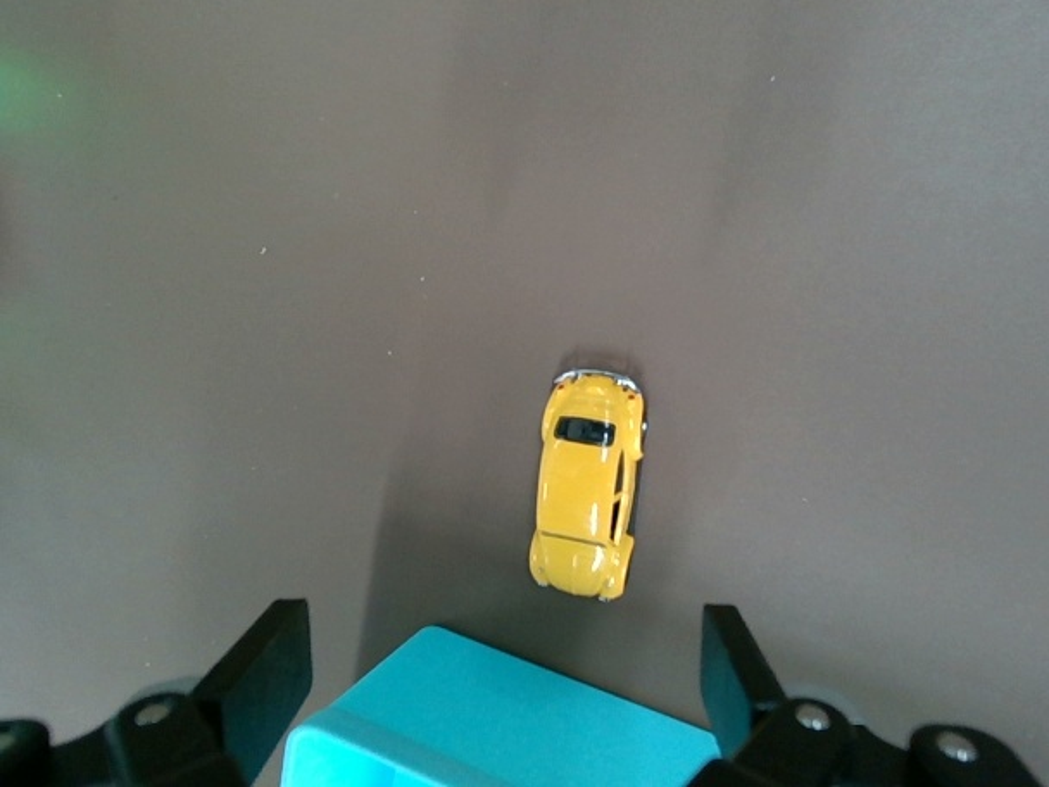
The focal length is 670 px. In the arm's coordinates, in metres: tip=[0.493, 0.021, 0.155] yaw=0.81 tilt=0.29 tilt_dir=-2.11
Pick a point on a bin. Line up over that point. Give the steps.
Bin: at (501, 718)
Where the gripper would land: (613, 462)
Error right in the image ≈ -0.045 m
Error up in the image ≈ -0.114 m
Image right, in the arm's axes = (cos(yaw), sin(yaw)) = (cos(0.81), sin(0.81)) = (0.689, 0.724)
Image up, in the arm's axes = (-sin(yaw), cos(yaw)) = (-0.724, 0.689)
Move = error right · image right + error up · image up = -0.045 · (0.689, 0.724) + (-0.114) · (-0.724, 0.689) = (0.052, -0.111) m
Target = tip + move = (0.493, 0.021) + (0.052, -0.111) = (0.545, -0.090) m
Length of the move = √(0.052² + (-0.111)²) = 0.123 m
Lined up to begin with (within 0.02 m)? 0.123 ≥ 0.02, so no
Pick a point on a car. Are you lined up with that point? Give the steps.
Car: at (589, 484)
Where the gripper would land: (613, 462)
Error right in the image ≈ -0.010 m
Error up in the image ≈ -0.010 m
Image right, in the arm's axes = (cos(yaw), sin(yaw)) = (cos(0.81), sin(0.81)) = (0.689, 0.724)
Image up, in the arm's axes = (-sin(yaw), cos(yaw)) = (-0.724, 0.689)
Move = error right · image right + error up · image up = -0.010 · (0.689, 0.724) + (-0.010) · (-0.724, 0.689) = (0.000, -0.014) m
Target = tip + move = (0.493, 0.021) + (0.000, -0.014) = (0.493, 0.007) m
Length of the move = √(0.000² + (-0.014)²) = 0.014 m
Lined up (within 0.02 m)? 0.014 < 0.02, so yes
